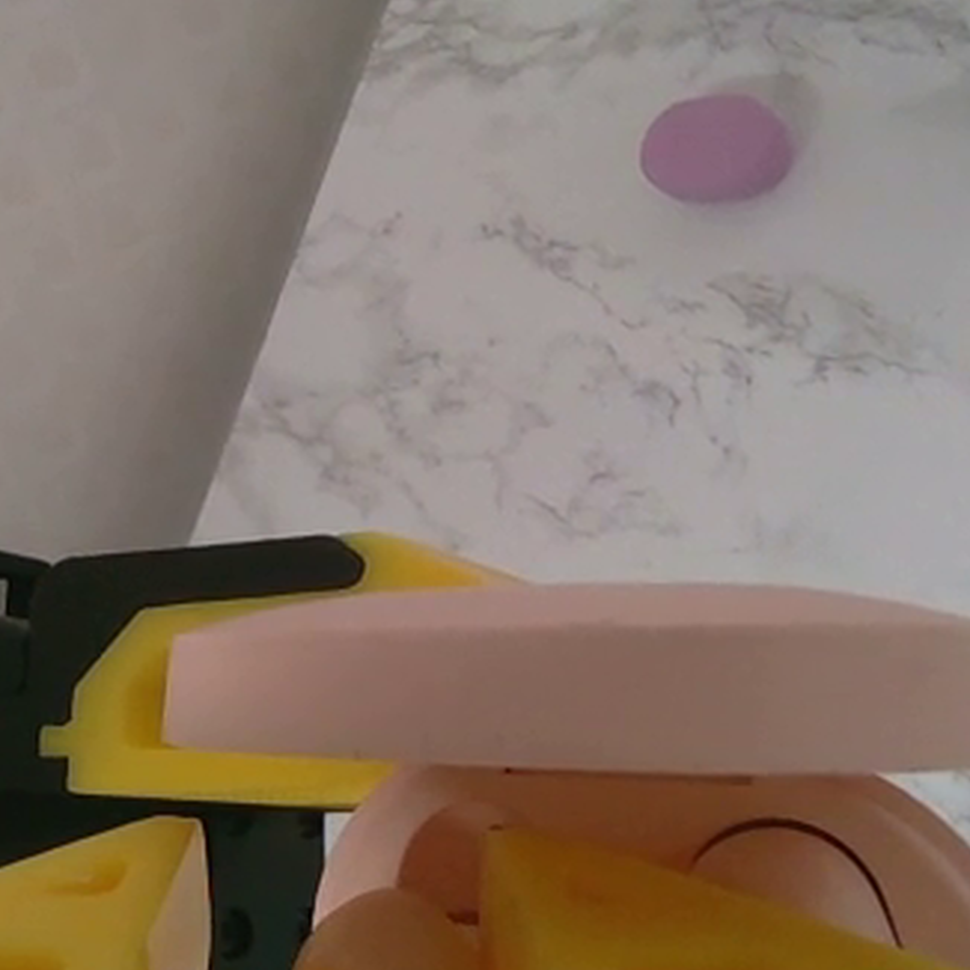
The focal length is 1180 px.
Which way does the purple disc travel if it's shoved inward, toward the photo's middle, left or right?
left
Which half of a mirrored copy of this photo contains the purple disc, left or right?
left
